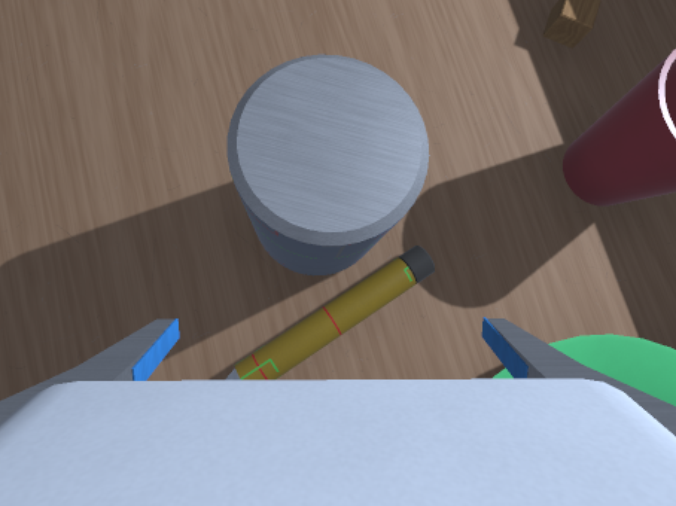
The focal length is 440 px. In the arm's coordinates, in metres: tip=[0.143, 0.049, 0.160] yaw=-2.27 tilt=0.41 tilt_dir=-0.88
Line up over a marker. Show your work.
Marker: pixel (335, 317)
Going straight down, the gripper lands at: (317, 325)
Offset right in the picture ~ 0.010 m
Offset up in the picture ~ 0.004 m
Picture right, in the arm's axes = (cos(yaw), sin(yaw)) = (cos(-2.27), sin(-2.27)) = (-0.644, -0.765)
Picture up, in the arm's axes = (-sin(yaw), cos(yaw)) = (0.765, -0.644)
Move = offset right * picture right + offset up * picture up = 0.010 * (-0.644, -0.765) + 0.004 * (0.765, -0.644) = (-0.003, -0.010) m
Target = tip + move = (0.143, 0.049) + (-0.003, -0.010) = (0.140, 0.039) m
Distance to move = sqrt((-0.003)**2 + (-0.010)**2) = 0.010 m
Lined up before moving (within 0.02 m)? 0.010 < 0.02, so yes
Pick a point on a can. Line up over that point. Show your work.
Can: pixel (326, 159)
Going straight down, the gripper lands at: (317, 325)
Offset right in the picture ~ -0.001 m
Offset up in the picture ~ 0.058 m
Picture right, in the arm's axes = (cos(yaw), sin(yaw)) = (cos(-2.27), sin(-2.27)) = (-0.644, -0.765)
Picture up, in the arm's axes = (-sin(yaw), cos(yaw)) = (0.765, -0.644)
Move = offset right * picture right + offset up * picture up = -0.001 * (-0.644, -0.765) + 0.058 * (0.765, -0.644) = (0.045, -0.037) m
Target = tip + move = (0.143, 0.049) + (0.045, -0.037) = (0.188, 0.012) m
Distance to move = sqrt(0.045**2 + (-0.037)**2) = 0.058 m
Lined up before moving (within 0.02 m)? 0.058 >= 0.02, so no
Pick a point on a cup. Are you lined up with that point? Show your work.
Cup: pixel (649, 140)
Going straight down, the gripper lands at: (317, 325)
Offset right in the picture ~ 0.153 m
Offset up in the picture ~ 0.084 m
Picture right, in the arm's axes = (cos(yaw), sin(yaw)) = (cos(-2.27), sin(-2.27)) = (-0.644, -0.765)
Picture up, in the arm's axes = (-sin(yaw), cos(yaw)) = (0.765, -0.644)
Move = offset right * picture right + offset up * picture up = 0.153 * (-0.644, -0.765) + 0.084 * (0.765, -0.644) = (-0.034, -0.171) m
Target = tip + move = (0.143, 0.049) + (-0.034, -0.171) = (0.109, -0.122) m
Distance to move = sqrt((-0.034)**2 + (-0.171)**2) = 0.174 m
Lined up (within 0.02 m)? 0.174 >= 0.02, so no
